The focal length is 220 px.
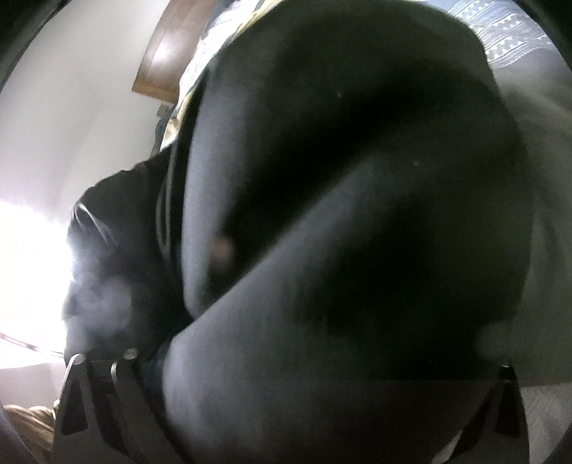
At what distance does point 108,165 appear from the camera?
1.22 metres

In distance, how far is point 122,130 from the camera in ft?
4.14

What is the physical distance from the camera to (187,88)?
2.900 ft

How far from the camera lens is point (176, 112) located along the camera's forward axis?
105.8 cm
